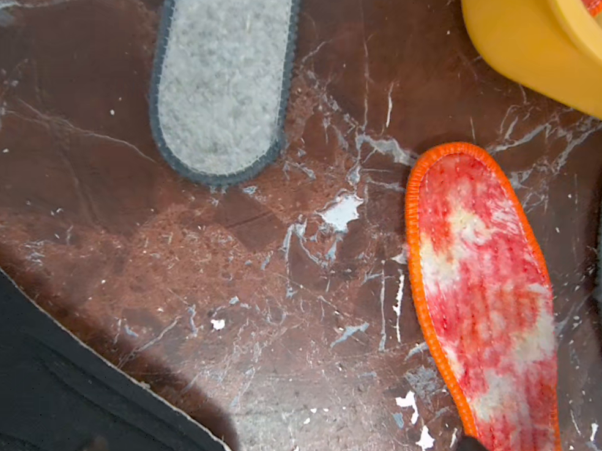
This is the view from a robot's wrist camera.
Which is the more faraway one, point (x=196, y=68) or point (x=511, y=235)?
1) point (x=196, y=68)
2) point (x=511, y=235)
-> 2
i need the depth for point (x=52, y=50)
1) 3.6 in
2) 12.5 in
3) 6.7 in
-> 3
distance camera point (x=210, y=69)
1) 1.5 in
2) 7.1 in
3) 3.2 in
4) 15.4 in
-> 2
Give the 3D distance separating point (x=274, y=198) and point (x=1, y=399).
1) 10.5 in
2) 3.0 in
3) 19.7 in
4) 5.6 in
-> 4
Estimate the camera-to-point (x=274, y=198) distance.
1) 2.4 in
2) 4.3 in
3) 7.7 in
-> 3
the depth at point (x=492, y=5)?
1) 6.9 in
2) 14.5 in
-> 1
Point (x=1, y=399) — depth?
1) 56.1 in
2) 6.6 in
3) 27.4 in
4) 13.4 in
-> 2
